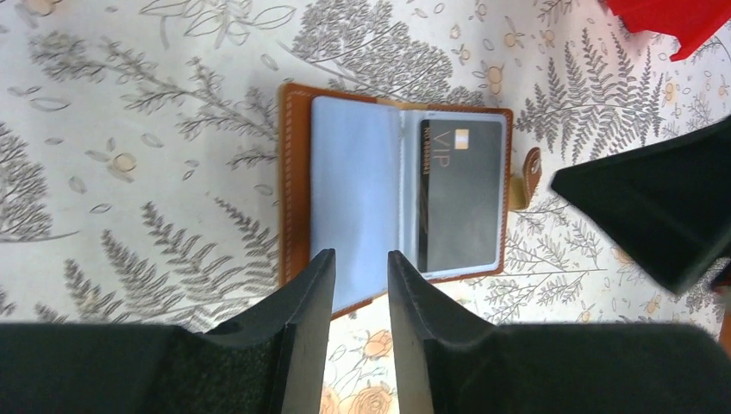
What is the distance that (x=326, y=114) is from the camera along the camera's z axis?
5.70 inches

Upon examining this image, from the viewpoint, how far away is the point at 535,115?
243 mm

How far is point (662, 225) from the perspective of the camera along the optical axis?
15.5cm

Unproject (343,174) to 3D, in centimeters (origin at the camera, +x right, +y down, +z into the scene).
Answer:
(-1.0, -1.5, 15.9)

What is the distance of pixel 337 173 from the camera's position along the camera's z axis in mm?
156

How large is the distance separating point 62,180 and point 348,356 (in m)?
0.16

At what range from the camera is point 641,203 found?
161mm

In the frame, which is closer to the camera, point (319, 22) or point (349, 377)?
point (319, 22)

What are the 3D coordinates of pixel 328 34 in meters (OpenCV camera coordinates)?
(-0.019, -0.086, 0.181)

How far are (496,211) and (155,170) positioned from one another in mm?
182

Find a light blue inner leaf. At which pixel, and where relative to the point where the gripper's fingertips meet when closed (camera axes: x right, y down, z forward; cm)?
(353, 181), offset (-0.4, -3.2, 1.4)

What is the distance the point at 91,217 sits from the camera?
15.2 cm

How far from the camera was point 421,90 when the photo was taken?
0.21 m

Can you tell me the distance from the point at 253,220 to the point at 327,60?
8.6 centimetres

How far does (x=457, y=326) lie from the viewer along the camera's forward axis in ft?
0.25

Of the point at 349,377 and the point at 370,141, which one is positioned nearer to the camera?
the point at 370,141

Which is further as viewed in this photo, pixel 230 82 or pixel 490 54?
pixel 490 54

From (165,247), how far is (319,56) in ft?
0.38
